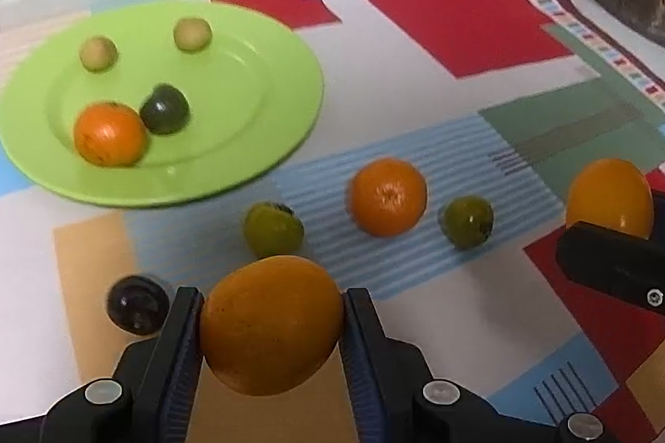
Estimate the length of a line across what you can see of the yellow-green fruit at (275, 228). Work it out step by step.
Physical size ~ 2.8 cm
Opposite edges: (244, 232), (302, 225)
Apparent size = sqrt((302 - 244)**2 + (232 - 225)**2) = 58 px
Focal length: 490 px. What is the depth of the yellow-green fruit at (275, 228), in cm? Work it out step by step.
Distance from the camera = focal length * physical size / apparent size = 490 * 2.8 / 58 = 23.7 cm
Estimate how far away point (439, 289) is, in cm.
23.1
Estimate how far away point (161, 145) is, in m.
0.287
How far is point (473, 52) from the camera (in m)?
0.391
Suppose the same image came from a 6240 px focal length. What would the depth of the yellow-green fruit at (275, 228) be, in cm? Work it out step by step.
Distance from the camera = focal length * physical size / apparent size = 6240 * 2.8 / 58 = 301.2 cm
